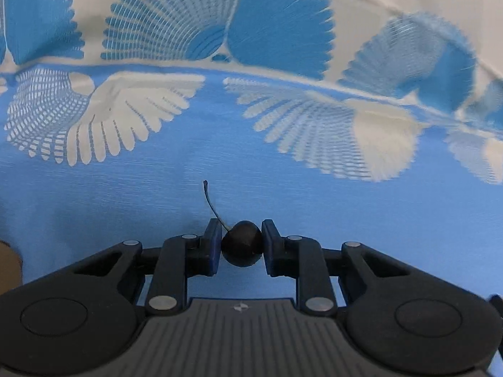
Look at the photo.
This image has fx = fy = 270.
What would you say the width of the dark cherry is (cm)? 2.5 centimetres.
